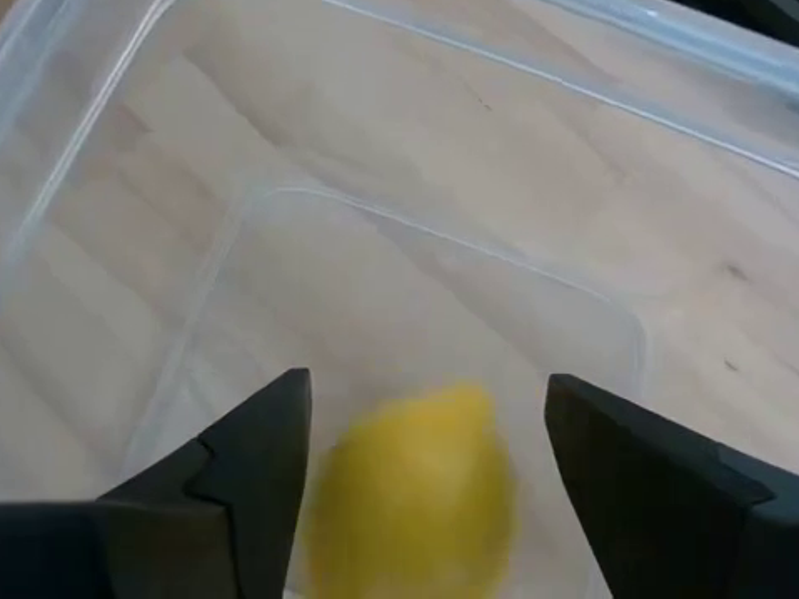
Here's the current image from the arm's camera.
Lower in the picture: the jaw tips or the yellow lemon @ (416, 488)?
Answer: the yellow lemon @ (416, 488)
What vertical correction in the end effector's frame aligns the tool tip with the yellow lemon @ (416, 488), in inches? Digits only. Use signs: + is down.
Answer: 1.2
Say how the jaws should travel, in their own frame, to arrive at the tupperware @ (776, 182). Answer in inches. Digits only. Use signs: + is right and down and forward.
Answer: 4.7, -1.2, 3.2
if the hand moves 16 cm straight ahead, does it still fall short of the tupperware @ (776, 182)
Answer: no
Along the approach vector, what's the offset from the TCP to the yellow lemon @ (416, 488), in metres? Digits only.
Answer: 0.009
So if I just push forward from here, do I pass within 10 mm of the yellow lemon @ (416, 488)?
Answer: no
